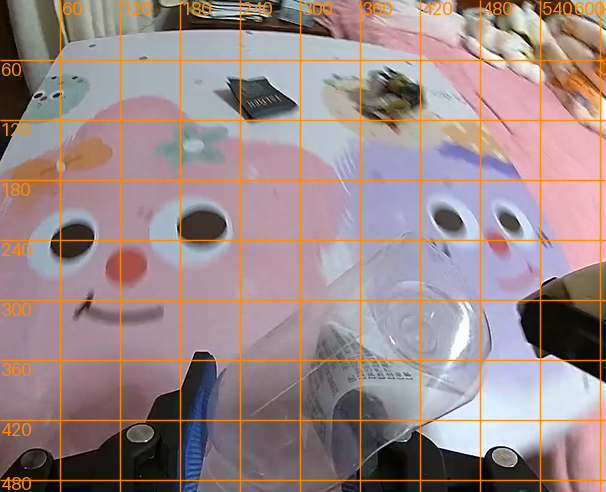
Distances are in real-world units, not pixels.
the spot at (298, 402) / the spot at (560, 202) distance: 95.6cm.
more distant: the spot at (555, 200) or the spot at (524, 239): The spot at (555, 200).
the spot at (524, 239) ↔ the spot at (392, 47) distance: 84.3cm.
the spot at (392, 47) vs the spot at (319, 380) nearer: The spot at (319, 380).
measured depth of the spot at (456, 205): 38.7cm.
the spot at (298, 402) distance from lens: 7.9cm.
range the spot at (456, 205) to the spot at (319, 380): 36.1cm.
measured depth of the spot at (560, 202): 75.7cm.
